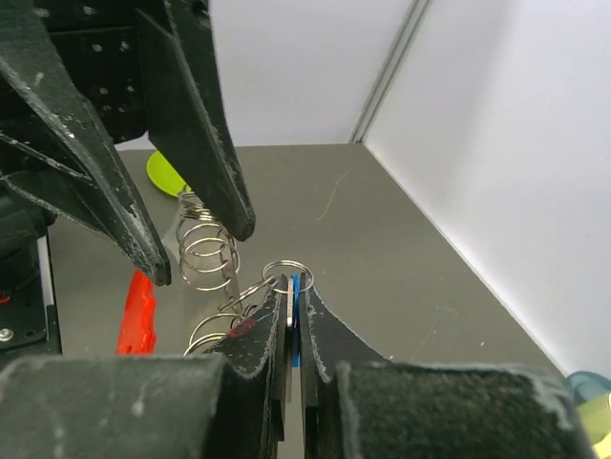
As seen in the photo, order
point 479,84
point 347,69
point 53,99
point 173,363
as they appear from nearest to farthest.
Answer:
point 173,363
point 53,99
point 479,84
point 347,69

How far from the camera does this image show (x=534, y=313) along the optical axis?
69.5 cm

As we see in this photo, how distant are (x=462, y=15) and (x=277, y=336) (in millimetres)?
847

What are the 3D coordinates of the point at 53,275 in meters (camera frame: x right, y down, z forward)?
(-0.325, 0.056, 0.478)

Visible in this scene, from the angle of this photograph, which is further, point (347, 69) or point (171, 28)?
point (347, 69)

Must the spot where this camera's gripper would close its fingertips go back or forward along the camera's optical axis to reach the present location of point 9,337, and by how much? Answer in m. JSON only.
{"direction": "forward", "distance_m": 0.254}

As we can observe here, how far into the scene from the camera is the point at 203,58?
133 millimetres

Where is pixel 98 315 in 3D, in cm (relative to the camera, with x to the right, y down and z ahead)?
(-25.7, 10.2, 46.1)

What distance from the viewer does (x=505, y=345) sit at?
2.110ft

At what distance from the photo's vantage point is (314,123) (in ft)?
3.01

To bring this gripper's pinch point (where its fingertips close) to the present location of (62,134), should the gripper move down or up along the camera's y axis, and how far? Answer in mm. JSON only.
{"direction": "up", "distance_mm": 48}

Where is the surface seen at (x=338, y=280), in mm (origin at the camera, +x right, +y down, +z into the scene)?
(55, 80, 625)

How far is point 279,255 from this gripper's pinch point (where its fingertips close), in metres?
0.48

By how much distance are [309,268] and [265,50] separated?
42.8 cm

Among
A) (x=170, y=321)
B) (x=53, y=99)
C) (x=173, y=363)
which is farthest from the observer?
(x=170, y=321)

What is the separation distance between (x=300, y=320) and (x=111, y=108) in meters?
0.12

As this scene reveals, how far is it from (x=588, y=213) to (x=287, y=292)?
2.198ft

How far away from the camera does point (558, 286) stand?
655 mm

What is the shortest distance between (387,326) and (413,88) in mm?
560

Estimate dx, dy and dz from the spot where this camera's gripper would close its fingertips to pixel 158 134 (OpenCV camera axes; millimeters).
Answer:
(-60, -63, 13)

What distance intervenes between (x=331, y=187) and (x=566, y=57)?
18.08 inches

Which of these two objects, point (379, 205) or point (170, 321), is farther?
point (379, 205)

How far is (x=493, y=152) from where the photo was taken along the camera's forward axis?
0.72 meters

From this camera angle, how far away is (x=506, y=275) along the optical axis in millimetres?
732

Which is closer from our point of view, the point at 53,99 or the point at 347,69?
the point at 53,99

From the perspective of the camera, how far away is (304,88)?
825 mm

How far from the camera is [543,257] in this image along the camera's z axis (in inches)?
26.31
